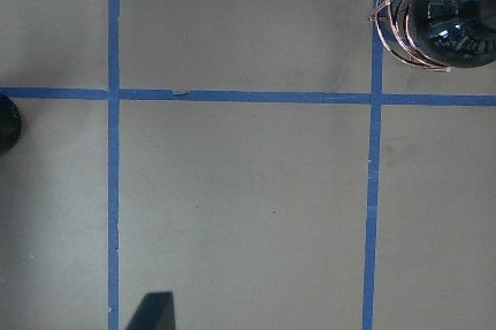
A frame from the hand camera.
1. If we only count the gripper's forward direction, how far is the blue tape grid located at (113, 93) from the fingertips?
344 mm
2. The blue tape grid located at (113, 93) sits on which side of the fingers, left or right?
Left
